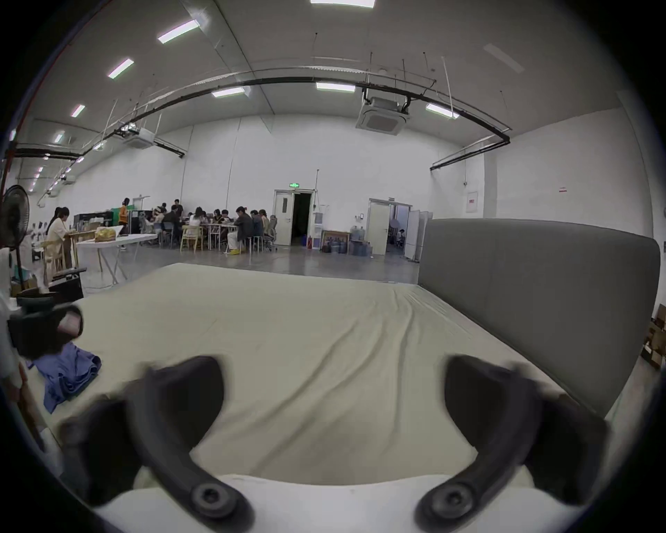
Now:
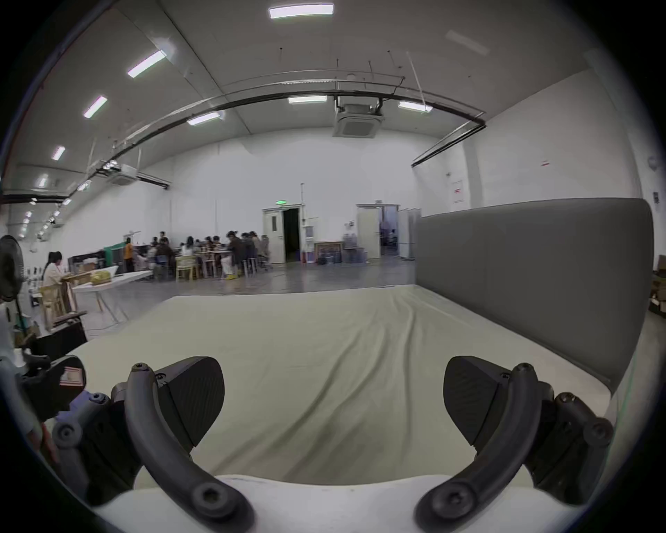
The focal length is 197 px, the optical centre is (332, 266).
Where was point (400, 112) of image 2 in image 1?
[426, 114]
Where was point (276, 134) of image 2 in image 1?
[299, 117]
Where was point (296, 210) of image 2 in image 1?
[308, 195]
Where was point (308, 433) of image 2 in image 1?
[294, 414]
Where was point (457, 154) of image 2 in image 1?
[476, 165]
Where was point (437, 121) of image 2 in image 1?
[462, 129]
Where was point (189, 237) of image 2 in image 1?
[198, 208]
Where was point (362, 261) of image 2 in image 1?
[367, 255]
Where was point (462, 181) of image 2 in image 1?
[478, 192]
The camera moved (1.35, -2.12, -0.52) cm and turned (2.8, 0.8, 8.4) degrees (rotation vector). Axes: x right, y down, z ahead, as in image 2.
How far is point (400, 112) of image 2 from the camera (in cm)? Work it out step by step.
In image 1: (426, 114)
Lens distortion: too large to triangulate
Estimated depth ≈ 547.9 cm
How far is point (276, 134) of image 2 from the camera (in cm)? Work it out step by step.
In image 1: (299, 117)
Lens distortion: too large to triangulate
Estimated depth ≈ 653.1 cm
